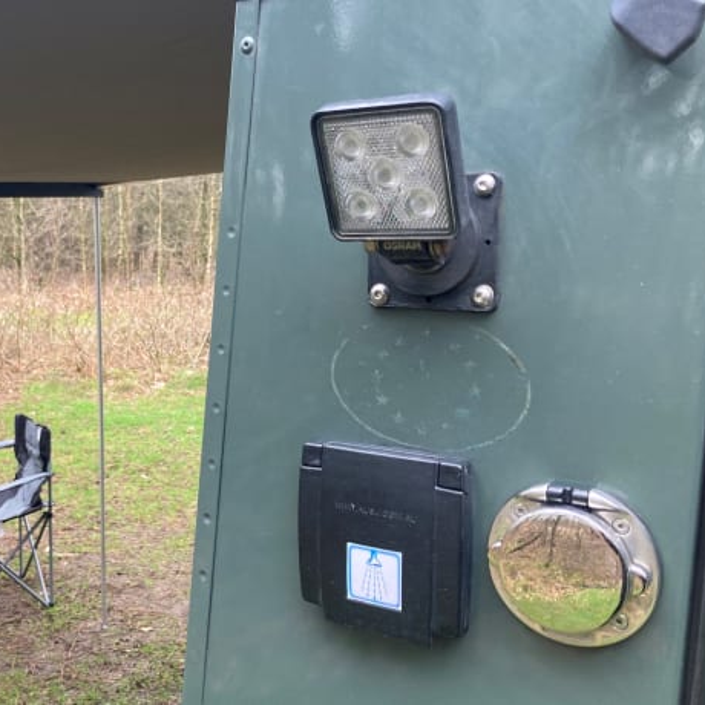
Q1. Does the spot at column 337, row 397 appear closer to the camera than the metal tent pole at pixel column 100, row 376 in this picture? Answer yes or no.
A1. yes

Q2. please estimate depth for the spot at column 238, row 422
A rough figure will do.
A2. 1.9 m, roughly.

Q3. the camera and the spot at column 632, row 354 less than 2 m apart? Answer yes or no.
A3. yes

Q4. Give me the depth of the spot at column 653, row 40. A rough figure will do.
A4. Its depth is about 1.7 m.

